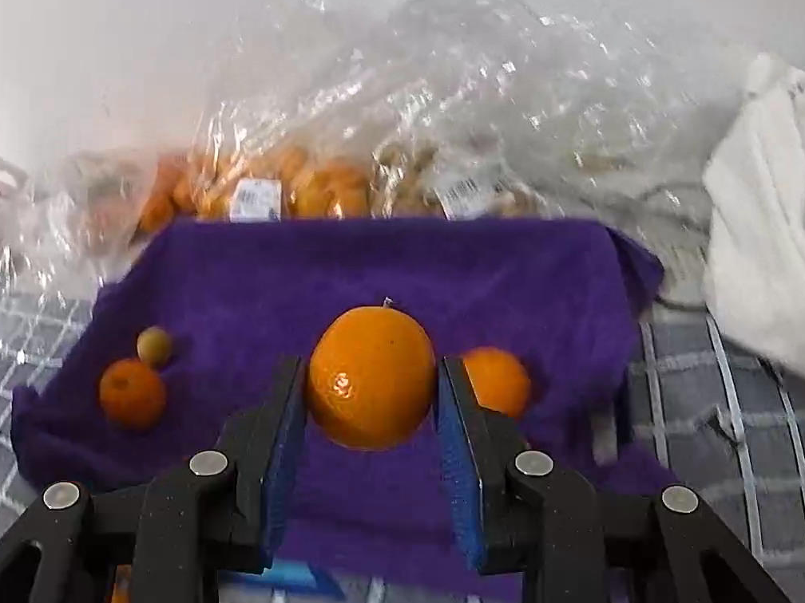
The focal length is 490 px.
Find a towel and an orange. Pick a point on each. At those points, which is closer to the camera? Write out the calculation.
Towel: at (558, 294), depth ≈ 27.7 cm
Orange: at (371, 370), depth ≈ 10.5 cm
Depths: 10.5 < 27.7
Answer: orange
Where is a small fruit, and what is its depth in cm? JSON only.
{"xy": [132, 392], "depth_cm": 24.9}
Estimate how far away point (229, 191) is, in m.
0.424
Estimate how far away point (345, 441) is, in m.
0.105
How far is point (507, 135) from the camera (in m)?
0.354
